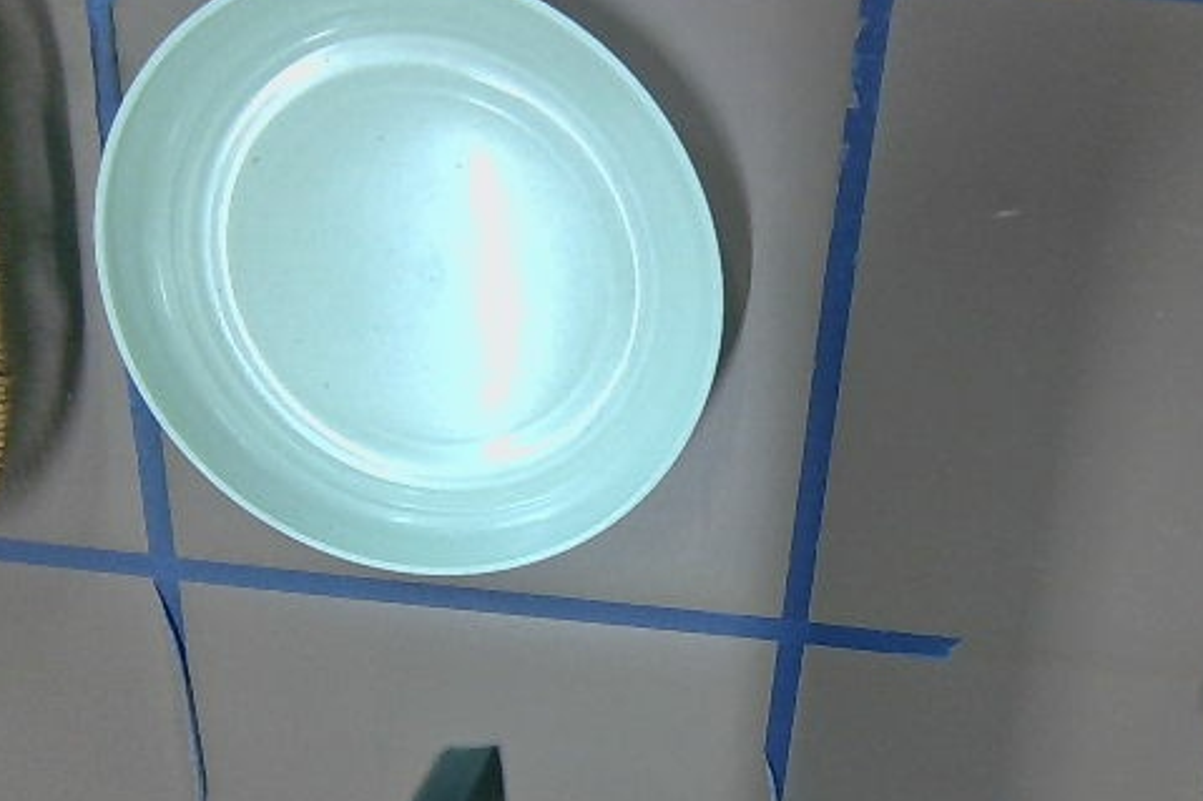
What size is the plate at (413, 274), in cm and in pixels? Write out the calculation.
True size ≈ 19.4 cm
Opposite edges: (176, 32), (641, 497)
Size in the image = √((641 − 176)² + (497 − 32)²) = 658 px
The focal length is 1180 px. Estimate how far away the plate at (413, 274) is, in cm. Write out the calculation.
Distance = focal length × true size / size in the image = 1180 × 19.4 / 658 = 34.8 cm
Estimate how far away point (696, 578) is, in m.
0.434
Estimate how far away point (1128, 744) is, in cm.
45.8
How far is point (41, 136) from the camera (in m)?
0.375
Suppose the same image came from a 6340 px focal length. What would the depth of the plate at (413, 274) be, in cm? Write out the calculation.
Distance = focal length × true size / size in the image = 6340 × 19.4 / 658 = 186.9 cm
